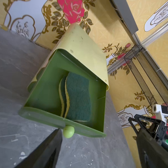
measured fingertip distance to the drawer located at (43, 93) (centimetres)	17.4
